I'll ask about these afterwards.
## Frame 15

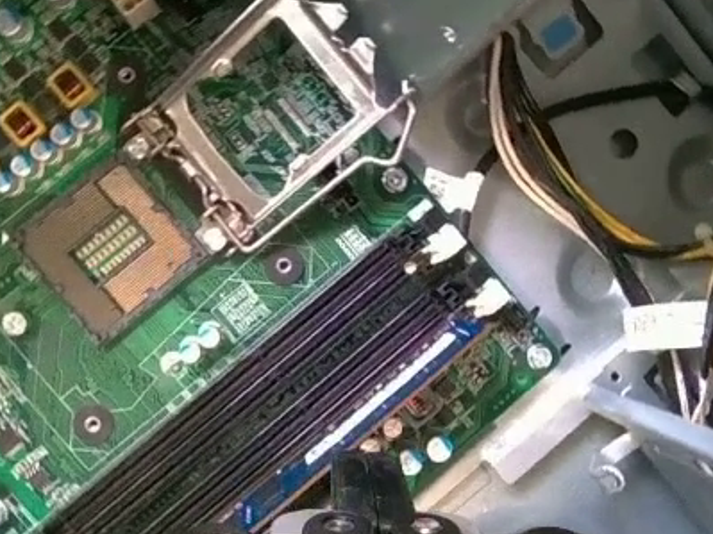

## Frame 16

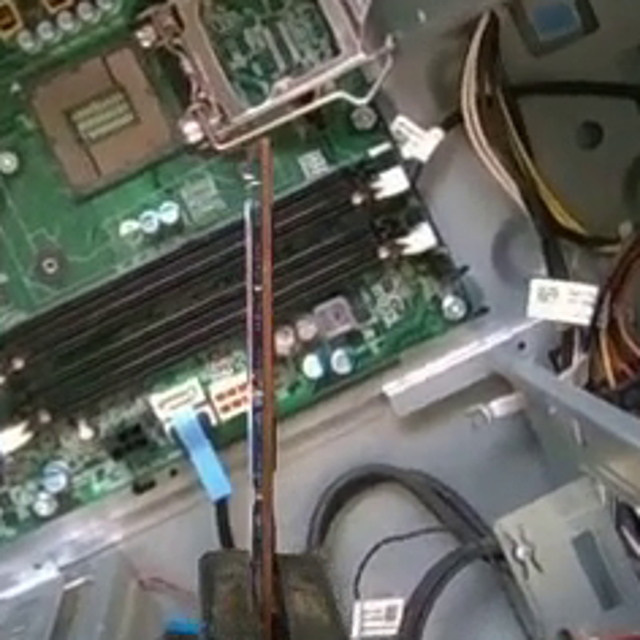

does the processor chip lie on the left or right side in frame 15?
left
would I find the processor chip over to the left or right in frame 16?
left
